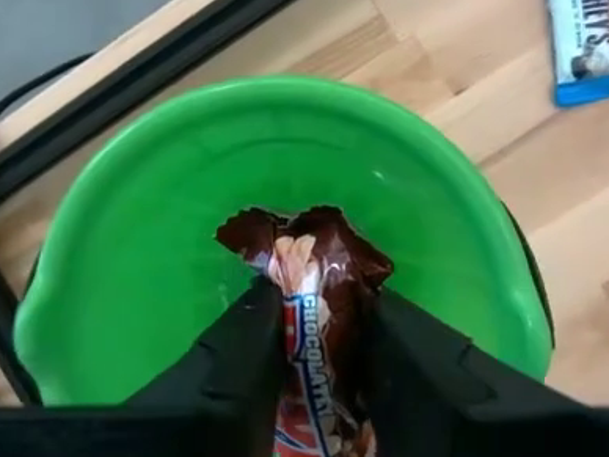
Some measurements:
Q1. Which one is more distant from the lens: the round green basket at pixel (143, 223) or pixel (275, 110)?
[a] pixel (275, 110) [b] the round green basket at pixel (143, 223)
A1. b

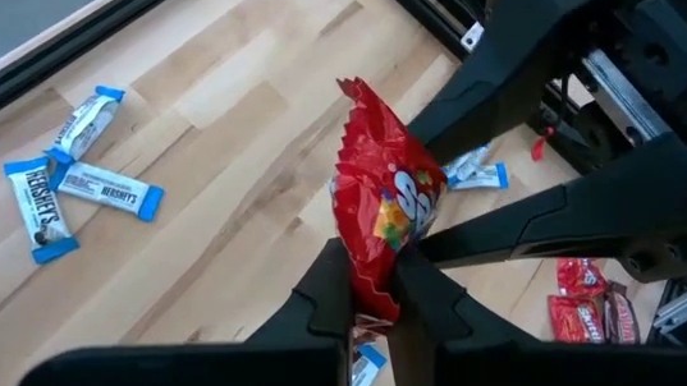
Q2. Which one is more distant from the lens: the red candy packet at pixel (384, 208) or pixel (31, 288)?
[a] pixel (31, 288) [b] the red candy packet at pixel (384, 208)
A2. a

